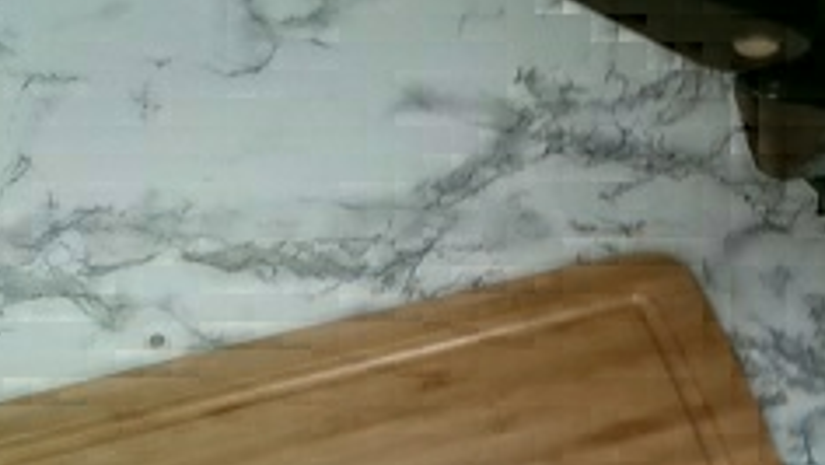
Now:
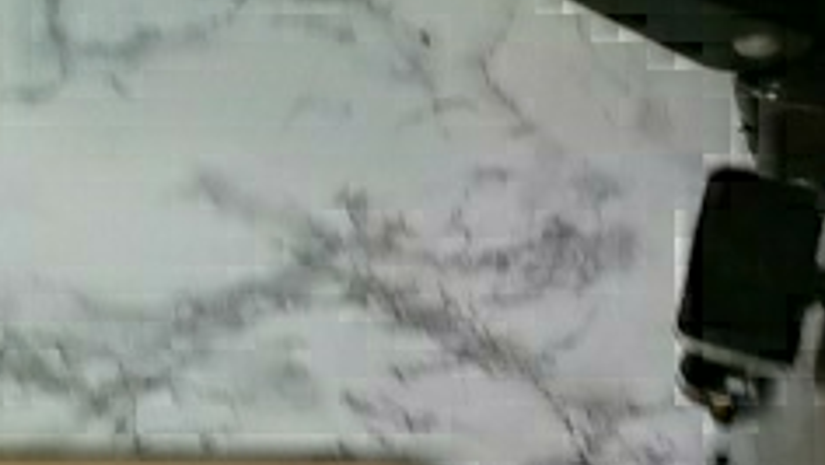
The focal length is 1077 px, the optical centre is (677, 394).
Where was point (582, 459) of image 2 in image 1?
[766, 222]
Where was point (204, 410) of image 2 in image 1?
[467, 261]
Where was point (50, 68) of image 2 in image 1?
[263, 44]
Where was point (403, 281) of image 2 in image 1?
[587, 127]
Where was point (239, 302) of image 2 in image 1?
[468, 177]
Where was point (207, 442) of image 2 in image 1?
[476, 282]
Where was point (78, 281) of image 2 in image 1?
[341, 192]
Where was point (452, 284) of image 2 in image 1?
[625, 120]
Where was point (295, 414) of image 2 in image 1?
[536, 245]
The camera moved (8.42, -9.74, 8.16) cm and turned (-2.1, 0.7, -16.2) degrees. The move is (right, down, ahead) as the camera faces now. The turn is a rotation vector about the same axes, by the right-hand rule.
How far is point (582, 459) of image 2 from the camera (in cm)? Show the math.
Match in image 1: (766, 222)
Lens distortion: small
With the camera's turn undone = (766, 222) rotated by (2.1, -0.7, 16.2) degrees = (804, 212)
Disparity in y = 212 − 459 = -247 px
Pixels from centre = 212 − 394 = -182 px
Depth = (focal length × move down − pixels from centre × move ahead) ÷ disparity = (1077 × (-9.74) − (-182) × 8.16) ÷ (-247) = (-10489.98 − (-1485.12)) ÷ (-247) = -9004.86 ÷ (-247) = 36.5 cm
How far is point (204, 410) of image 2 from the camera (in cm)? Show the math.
Match in image 1: (467, 261)
Lens distortion: small
With the camera's turn undone = (467, 261) rotated by (2.1, -0.7, 16.2) degrees = (504, 165)
Disparity in x = 504 − 204 = 300 px
Pixels from centre = 504 − 677 = -173 px
Depth = (focal length × move right − pixels from centre × move ahead) ÷ disparity = (1077 × 8.42 − (-173) × 8.16) ÷ 300 = (9068.34 − (-1411.68)) ÷ 300 = 10480.02 ÷ 300 = 34.9 cm
